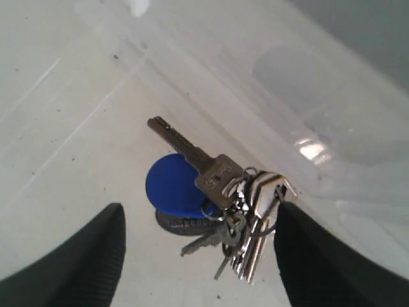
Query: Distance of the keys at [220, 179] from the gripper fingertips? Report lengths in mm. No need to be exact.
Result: Around 34mm, I'd say.
